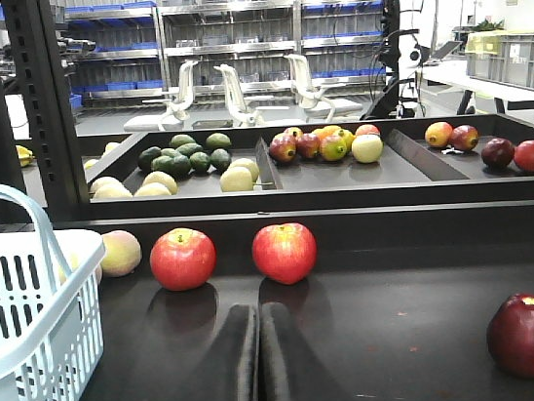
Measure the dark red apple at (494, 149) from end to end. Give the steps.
True size ~ 7.0 cm
Edge pixels: (487, 142), (508, 163)
Apparent size = sqrt((508 - 487)**2 + (163 - 142)**2) = 30 px
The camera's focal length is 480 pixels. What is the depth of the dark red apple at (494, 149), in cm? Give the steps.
Depth = focal length * true size / apparent size = 480 * 7.0 / 30 = 112.0 cm
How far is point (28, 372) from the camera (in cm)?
39.6
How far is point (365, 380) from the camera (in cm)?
52.3
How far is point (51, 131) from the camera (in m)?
0.813
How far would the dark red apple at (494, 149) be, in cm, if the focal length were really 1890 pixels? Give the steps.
Depth = focal length * true size / apparent size = 1890 * 7.0 / 30 = 441.0 cm
